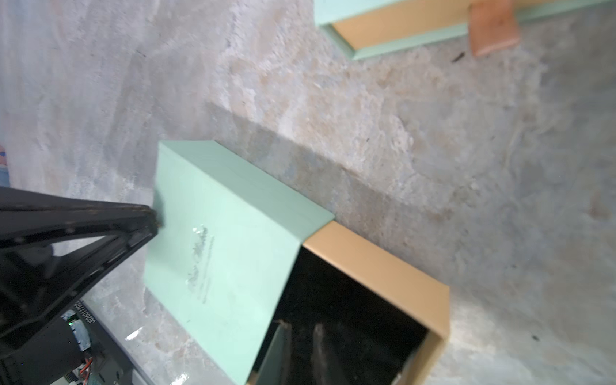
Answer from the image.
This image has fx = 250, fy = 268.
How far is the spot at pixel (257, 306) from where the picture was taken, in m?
Estimated at 0.108 meters.

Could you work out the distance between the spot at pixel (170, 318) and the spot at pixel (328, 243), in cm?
Close to 19.1 centimeters.

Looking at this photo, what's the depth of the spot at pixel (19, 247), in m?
About 0.095 meters from the camera.

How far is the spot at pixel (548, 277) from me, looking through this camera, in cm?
Roughly 8.7 centimeters from the viewpoint.

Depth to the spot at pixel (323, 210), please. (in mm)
I'd estimate 121 millimeters.

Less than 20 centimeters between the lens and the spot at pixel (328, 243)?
yes

